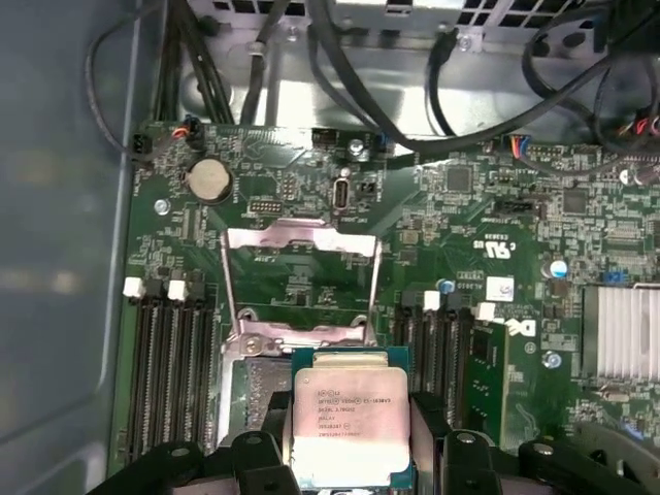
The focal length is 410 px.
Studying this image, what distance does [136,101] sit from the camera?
0.205 m

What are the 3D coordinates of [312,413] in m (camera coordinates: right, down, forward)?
(-0.005, 0.060, 0.153)

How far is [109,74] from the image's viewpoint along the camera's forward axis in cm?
18.3

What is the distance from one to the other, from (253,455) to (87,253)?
4.81 inches

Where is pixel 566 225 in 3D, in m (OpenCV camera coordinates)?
(0.118, -0.013, 0.201)

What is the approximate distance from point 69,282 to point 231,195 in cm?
8.0

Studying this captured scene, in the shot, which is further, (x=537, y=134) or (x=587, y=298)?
(x=537, y=134)

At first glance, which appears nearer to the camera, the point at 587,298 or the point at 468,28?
the point at 587,298

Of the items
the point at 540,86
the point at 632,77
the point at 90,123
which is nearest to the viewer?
the point at 90,123

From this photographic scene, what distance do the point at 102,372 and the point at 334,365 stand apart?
0.374 feet

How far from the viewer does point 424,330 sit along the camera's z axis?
194 mm

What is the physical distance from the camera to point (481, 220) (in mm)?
201

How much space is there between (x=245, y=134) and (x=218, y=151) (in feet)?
0.053

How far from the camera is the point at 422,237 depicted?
0.201 meters

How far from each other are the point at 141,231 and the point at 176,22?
0.114 m

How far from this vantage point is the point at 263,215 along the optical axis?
203 millimetres

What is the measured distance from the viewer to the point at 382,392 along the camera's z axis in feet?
0.507

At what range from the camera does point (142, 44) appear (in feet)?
0.683

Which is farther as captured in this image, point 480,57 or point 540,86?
point 480,57

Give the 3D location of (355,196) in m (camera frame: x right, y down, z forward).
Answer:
(0.014, -0.027, 0.202)

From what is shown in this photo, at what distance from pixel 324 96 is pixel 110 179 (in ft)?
0.380

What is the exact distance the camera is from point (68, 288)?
6.47 inches

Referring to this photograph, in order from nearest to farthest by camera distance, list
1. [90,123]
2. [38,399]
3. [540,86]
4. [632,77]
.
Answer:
[38,399] < [90,123] < [540,86] < [632,77]
